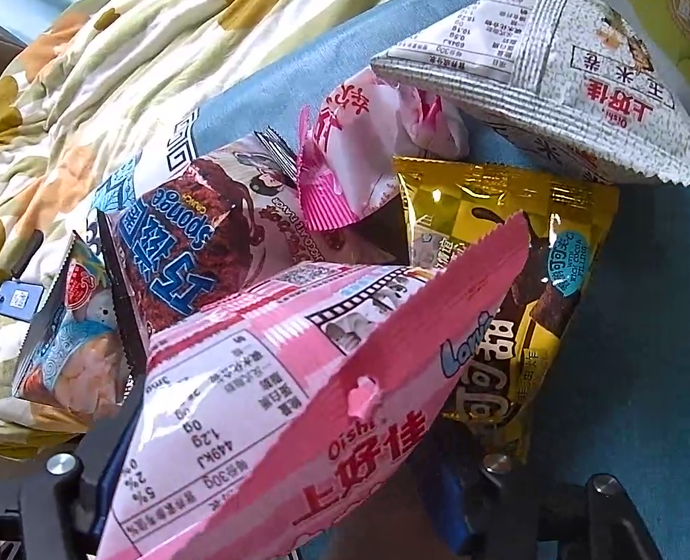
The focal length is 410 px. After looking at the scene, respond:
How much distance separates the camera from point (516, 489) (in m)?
0.07

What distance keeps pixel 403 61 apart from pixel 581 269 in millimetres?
83

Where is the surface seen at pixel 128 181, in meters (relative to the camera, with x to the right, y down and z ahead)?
(-0.156, -0.073, 0.261)

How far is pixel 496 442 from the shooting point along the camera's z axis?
11.7 cm

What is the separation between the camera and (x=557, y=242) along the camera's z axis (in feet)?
0.36

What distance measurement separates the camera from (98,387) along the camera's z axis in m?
0.15

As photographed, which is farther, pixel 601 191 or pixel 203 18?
pixel 203 18

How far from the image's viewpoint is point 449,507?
0.08m

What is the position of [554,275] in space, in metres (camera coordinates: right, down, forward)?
(0.062, -0.001, 0.108)

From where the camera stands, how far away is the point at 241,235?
0.14 meters

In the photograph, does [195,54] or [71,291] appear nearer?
[71,291]

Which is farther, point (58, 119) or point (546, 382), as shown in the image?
point (58, 119)

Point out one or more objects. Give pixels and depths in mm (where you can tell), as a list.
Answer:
- pink strawberry bag [275, 390]: 68 mm
- blue cloth [671, 357]
- small pink-white bag [354, 159]: 144 mm
- grey-white corn bag [559, 93]: 88 mm
- gold chocolate bag [548, 296]: 108 mm
- brown sponge-cake bag [182, 251]: 137 mm

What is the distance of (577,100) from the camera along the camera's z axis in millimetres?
86

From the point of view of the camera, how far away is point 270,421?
0.07m

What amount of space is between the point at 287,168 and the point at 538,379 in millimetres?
121

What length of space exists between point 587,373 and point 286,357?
12.7 centimetres

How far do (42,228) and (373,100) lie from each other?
2.420 feet
